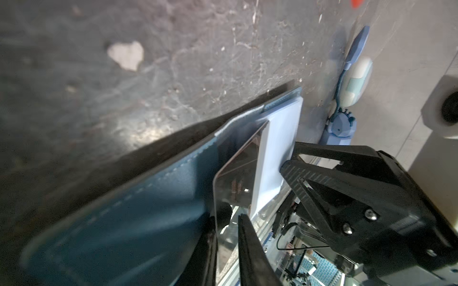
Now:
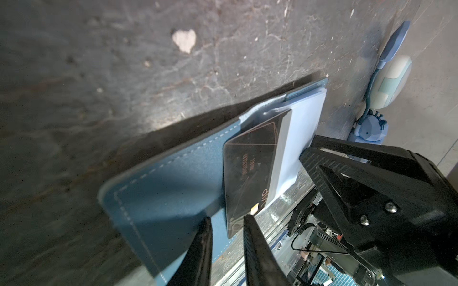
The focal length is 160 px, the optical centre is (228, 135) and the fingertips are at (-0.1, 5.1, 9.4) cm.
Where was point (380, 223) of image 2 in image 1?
[362, 231]
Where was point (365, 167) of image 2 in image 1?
[344, 177]
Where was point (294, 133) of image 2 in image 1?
[273, 143]
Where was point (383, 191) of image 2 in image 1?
[363, 200]
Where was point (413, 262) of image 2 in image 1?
[394, 263]
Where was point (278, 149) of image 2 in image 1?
[259, 161]
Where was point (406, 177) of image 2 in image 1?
[379, 183]
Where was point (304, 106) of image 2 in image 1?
[282, 116]
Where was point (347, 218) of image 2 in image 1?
[330, 227]
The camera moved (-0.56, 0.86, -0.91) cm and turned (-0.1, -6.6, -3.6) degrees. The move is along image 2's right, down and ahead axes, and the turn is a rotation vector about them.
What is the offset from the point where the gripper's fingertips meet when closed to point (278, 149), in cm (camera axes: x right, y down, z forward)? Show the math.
Same point in image 1: (259, 161)
Lens distortion: small
Corrected for the turn = (259, 161) rotated by (0.1, 6.6, 3.6) degrees = (277, 164)
Shift in y = 164 − 149 = 15 px
Pixels from centre = 164 − 135 = 29 px
Depth = (focal length × move down − pixels from centre × move ahead) / shift = (160 × 0.86 − 29 × (-0.91)) / 15 = (137.6 − (-26.39)) / 15 = 163.99 / 15 = 10.9 cm
Right of the camera = (x − centre x) × depth / focal length = (278 − 228) × 10.9 / 160 = 3.4 cm
Down from the camera = (y − centre y) × depth / focal length = (149 − 135) × 10.9 / 160 = 1.0 cm
From the fingertips = (right, down, depth) − fingertips = (3.4, 1.0, 10.9) − (-0.1, 5.1, 9.4) = (3.5, -4.1, 1.5) cm
If I closed now, would that point be between the fingertips? no
